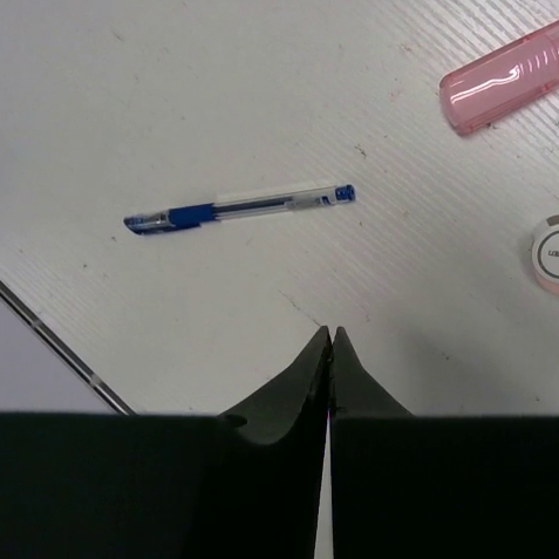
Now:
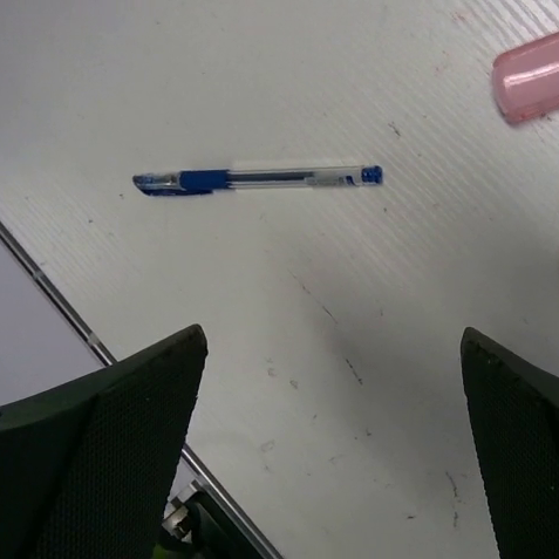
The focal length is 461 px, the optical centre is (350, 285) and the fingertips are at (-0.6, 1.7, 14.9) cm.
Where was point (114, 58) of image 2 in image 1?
[98, 112]
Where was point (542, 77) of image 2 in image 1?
[481, 92]
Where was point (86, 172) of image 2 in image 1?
[78, 220]
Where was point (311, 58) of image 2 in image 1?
[279, 95]
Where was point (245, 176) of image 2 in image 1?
[229, 207]
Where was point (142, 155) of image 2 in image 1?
[130, 198]
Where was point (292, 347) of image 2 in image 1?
[288, 360]
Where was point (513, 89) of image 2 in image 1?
[459, 105]
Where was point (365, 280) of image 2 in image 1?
[349, 290]
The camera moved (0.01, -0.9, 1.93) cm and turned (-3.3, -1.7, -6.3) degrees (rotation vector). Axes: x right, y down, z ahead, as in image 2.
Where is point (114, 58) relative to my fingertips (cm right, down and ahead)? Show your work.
Match in image 1: (98, 112)
Lens distortion: small
Corrected for the turn = (98, 112) rotated by (3.3, 1.7, 6.3) degrees = (131, 58)
Parallax in x = 131 - 114 = 17 px
Pixels from centre = 131 - 350 = -219 px
Depth = (focal length * move right - pixels from centre * move ahead) / parallax = (461 * 0.01 - (-219) * 1.93) / 17 = (4.61 - (-422.67)) / 17 = 427.28 / 17 = 25.1 cm
Right of the camera ~ -13.0 cm
Down from the camera ~ -12.6 cm
From the fingertips = (right, down, depth) - fingertips = (-13.0, -12.6, 25.1) - (-0.6, 1.7, 14.9) = (-12.4, -14.3, 10.2) cm
Between the fingers? no
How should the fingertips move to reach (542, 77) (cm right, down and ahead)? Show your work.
Match in image 1: (481, 92)
Lens distortion: small
Corrected for the turn = (481, 92) rotated by (3.3, 1.7, 6.3) degrees = (522, 75)
Parallax in x = 522 - 542 = -20 px
Pixels from centre = 522 - 350 = 172 px
Depth = (focal length * move right - pixels from centre * move ahead) / parallax = (461 * 0.01 - 172 * 1.93) / (-20) = (4.61 - 331.96) / (-20) = -327.35 / (-20) = 16.4 cm
Right of the camera = (x - centre x) * depth / focal length = (542 - 350) * 16.4 / 461 = 6.8 cm
Down from the camera = (y - centre y) * depth / focal length = (77 - 285) * 16.4 / 461 = -7.4 cm
From the fingertips = (right, down, depth) - fingertips = (6.8, -7.4, 16.4) - (-0.6, 1.7, 14.9) = (7.4, -9.1, 1.5) cm
Between the fingers? no
